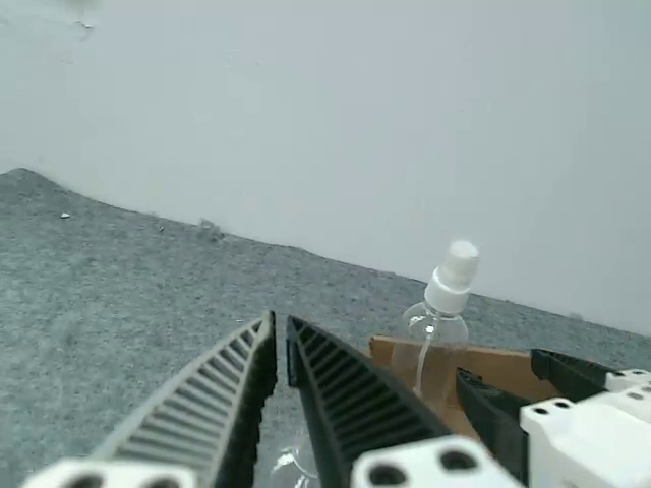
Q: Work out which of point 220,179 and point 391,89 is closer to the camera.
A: Point 391,89 is in front.
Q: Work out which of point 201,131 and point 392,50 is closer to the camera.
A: Point 392,50 is in front.
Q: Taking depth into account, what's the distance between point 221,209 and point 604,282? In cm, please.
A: It's about 46.4 cm.
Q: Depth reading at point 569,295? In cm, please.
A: Roughly 53.8 cm from the viewpoint.
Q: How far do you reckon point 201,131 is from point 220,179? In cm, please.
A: Looks like 6.0 cm.
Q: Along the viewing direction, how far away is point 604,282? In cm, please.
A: Roughly 52.1 cm from the viewpoint.
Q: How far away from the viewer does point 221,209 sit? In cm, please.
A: That's 59.0 cm.
